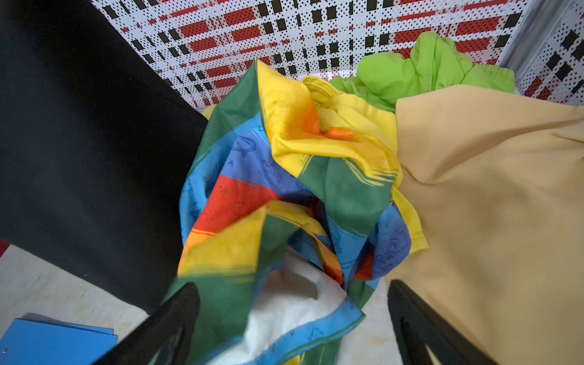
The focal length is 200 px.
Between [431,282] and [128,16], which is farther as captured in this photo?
[128,16]

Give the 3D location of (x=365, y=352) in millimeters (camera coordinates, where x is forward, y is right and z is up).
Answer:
(240, 84, -191)

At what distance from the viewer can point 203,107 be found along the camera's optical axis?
2.149 ft

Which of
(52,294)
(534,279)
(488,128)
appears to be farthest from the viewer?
(52,294)

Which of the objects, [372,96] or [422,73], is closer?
[422,73]

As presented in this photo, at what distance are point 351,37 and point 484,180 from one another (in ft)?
1.262

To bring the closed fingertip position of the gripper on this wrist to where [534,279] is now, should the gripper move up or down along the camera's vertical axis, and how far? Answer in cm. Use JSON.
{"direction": "down", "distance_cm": 3.1}

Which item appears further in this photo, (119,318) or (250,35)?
(250,35)

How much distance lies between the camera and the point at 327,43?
1.543ft

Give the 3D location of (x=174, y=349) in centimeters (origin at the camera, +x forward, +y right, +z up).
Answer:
(8.0, -4.7, -6.2)

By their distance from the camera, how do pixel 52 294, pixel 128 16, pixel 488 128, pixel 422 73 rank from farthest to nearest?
1. pixel 128 16
2. pixel 52 294
3. pixel 422 73
4. pixel 488 128

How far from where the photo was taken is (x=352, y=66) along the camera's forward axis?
0.504 m

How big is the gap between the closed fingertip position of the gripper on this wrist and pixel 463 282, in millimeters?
229

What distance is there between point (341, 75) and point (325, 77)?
0.041 m

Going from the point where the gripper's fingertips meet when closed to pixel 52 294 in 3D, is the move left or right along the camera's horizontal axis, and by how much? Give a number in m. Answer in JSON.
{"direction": "left", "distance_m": 0.458}

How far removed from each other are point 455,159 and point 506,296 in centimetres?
15.9

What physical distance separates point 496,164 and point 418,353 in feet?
0.714

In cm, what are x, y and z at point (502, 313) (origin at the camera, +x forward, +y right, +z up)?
(18.7, 19.1, -11.6)

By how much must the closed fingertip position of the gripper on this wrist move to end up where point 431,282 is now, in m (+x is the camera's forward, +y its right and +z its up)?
(0.143, 0.160, -0.063)

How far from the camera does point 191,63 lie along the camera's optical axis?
0.539 meters

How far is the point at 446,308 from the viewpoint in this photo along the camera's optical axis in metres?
0.219

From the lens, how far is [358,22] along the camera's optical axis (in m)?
0.428

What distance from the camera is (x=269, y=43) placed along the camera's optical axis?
481 millimetres

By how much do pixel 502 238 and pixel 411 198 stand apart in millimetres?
110

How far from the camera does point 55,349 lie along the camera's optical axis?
0.326 meters

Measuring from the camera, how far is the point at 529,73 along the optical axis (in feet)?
1.320

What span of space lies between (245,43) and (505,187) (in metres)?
0.531
